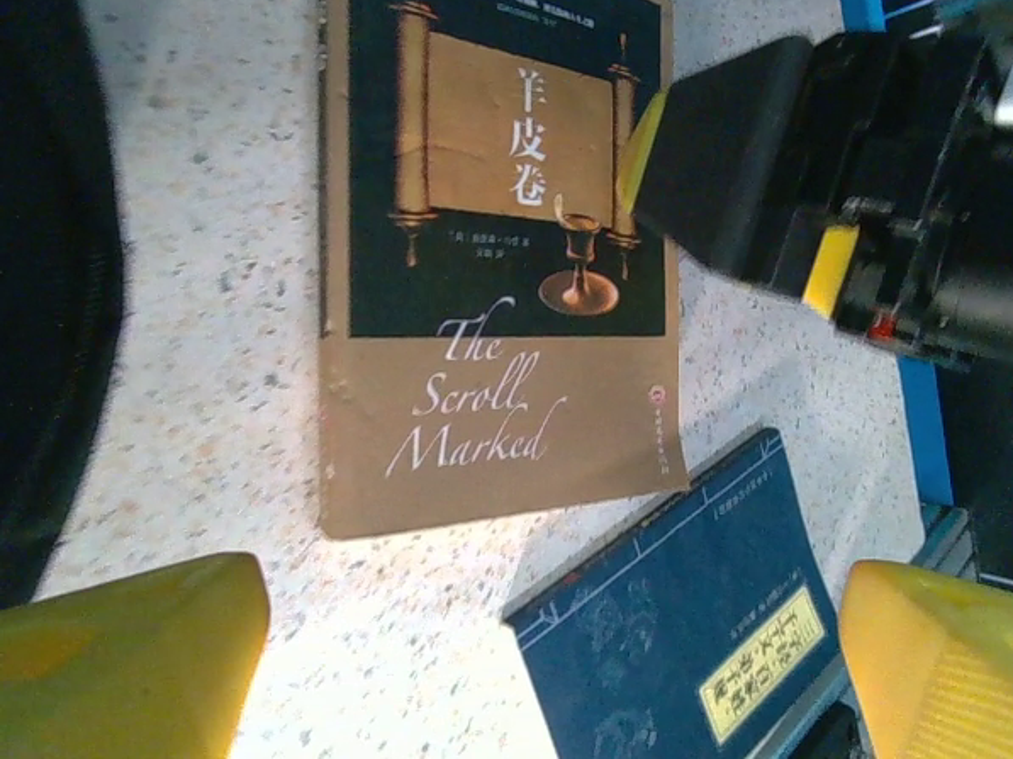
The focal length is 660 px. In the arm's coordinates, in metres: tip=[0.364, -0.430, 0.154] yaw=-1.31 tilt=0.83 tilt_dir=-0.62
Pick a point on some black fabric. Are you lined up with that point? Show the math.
Black fabric: pixel (61, 270)
Going straight down, the gripper lands at: (263, 468)
Error right in the image ≈ -0.053 m
Error up in the image ≈ 0.051 m
Image right, in the arm's axes = (cos(yaw), sin(yaw)) = (cos(-1.31), sin(-1.31)) = (0.258, -0.966)
Image up, in the arm's axes = (-sin(yaw), cos(yaw)) = (0.966, 0.258)
Move = error right * image right + error up * image up = -0.053 * (0.258, -0.966) + 0.051 * (0.966, 0.258) = (0.036, 0.064) m
Goal = tip + move = (0.364, -0.430) + (0.036, 0.064) = (0.400, -0.366) m
Distance to move = sqrt(0.036^2 + 0.064^2) = 0.073 m
Lined up (within 0.02 m)? 0.073 >= 0.02, so no
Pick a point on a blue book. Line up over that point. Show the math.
Blue book: pixel (681, 640)
Going straight down, the gripper lands at: (263, 468)
Error right in the image ≈ 0.180 m
Error up in the image ≈ -0.096 m
Image right, in the arm's axes = (cos(yaw), sin(yaw)) = (cos(-1.31), sin(-1.31)) = (0.258, -0.966)
Image up, in the arm's axes = (-sin(yaw), cos(yaw)) = (0.966, 0.258)
Move = error right * image right + error up * image up = 0.180 * (0.258, -0.966) + (-0.096) * (0.966, 0.258) = (-0.046, -0.199) m
Goal = tip + move = (0.364, -0.430) + (-0.046, -0.199) = (0.318, -0.629) m
Distance to move = sqrt((-0.046)^2 + (-0.199)^2) = 0.204 m
Lined up already (within 0.02 m)? 0.204 >= 0.02, so no
